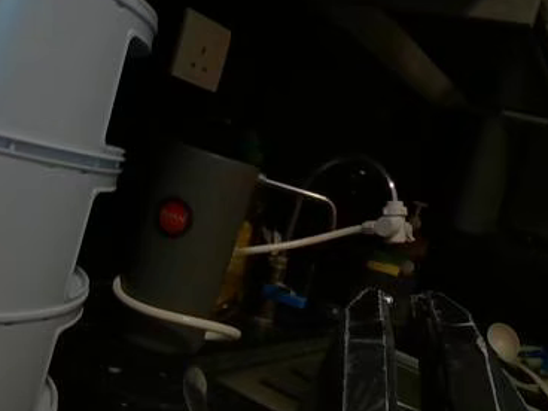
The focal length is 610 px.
Work out how much farther the surface at (276, 291) lies from the camera than the surface at (204, 291) does. (Unit: millimeters) 205 millimetres
What's the distance from my viewpoint to the surface at (21, 84) (millimeters)? 352 millimetres
Please compute the straight-line distance between the surface at (52, 55) and the surface at (276, 291). (Unit: millimeters) 613 millimetres
Is the surface at (182, 243) farther from the camera than the surface at (52, 55)? Yes
